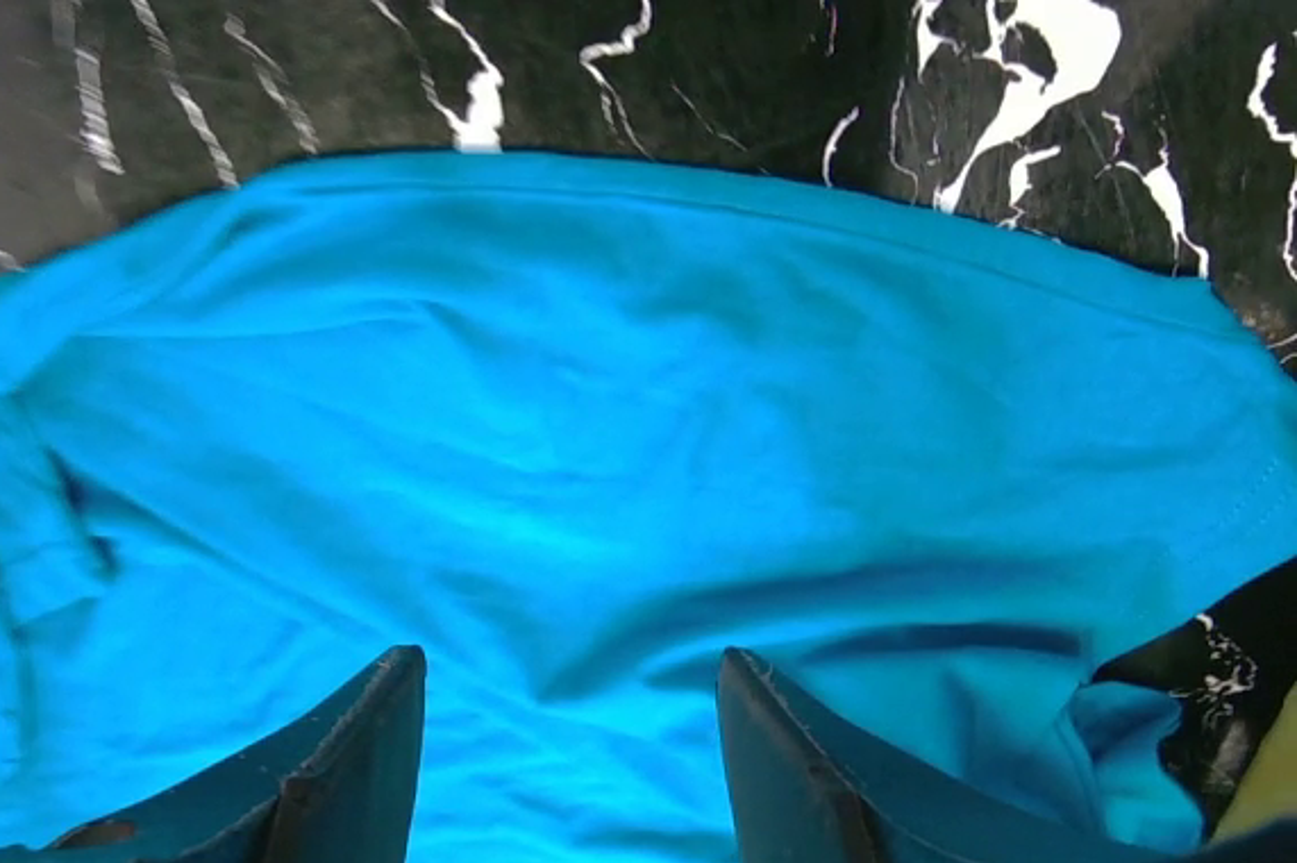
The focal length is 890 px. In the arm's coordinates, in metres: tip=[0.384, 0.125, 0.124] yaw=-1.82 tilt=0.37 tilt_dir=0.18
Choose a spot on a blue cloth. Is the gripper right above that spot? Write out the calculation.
Blue cloth: pixel (573, 425)
Going straight down, the gripper lands at: (637, 421)
Error right in the picture ~ -0.018 m
Error up in the picture ~ -0.003 m
Picture right, in the arm's axes = (cos(yaw), sin(yaw)) = (cos(-1.82), sin(-1.82)) = (-0.247, -0.969)
Picture up, in the arm's axes = (-sin(yaw), cos(yaw)) = (0.969, -0.247)
Move = error right * picture right + error up * picture up = -0.018 * (-0.247, -0.969) + (-0.003) * (0.969, -0.247) = (0.002, 0.018) m
Goal = tip + move = (0.384, 0.125) + (0.002, 0.018) = (0.386, 0.143) m
Distance to move = sqrt(0.002**2 + 0.018**2) = 0.018 m
Lined up (within 0.02 m)? 0.018 < 0.02, so yes
